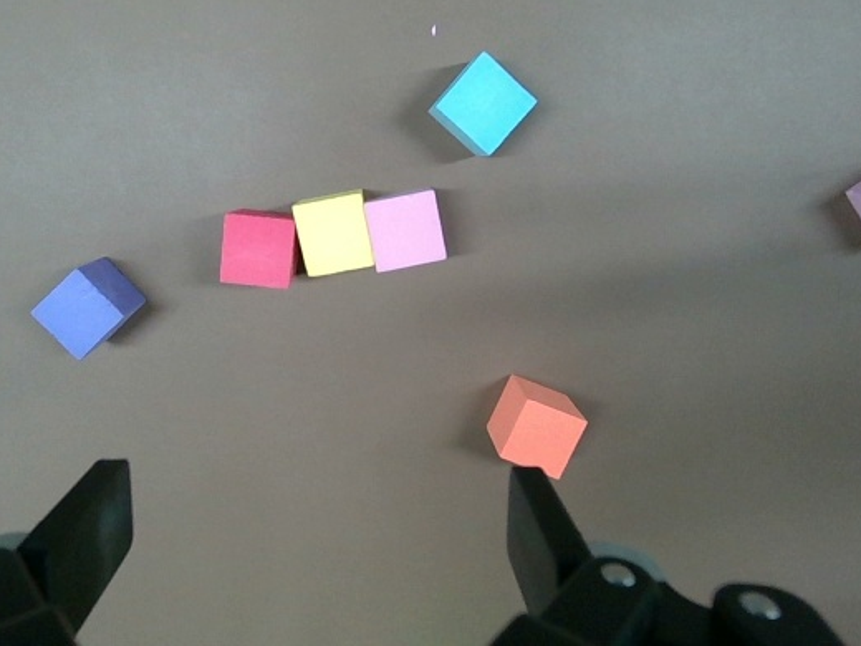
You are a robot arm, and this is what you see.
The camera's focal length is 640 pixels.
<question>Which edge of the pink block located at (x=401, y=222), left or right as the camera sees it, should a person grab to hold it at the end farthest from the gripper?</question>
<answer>right</answer>
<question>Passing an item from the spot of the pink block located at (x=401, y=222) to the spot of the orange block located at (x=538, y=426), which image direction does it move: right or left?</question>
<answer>right</answer>
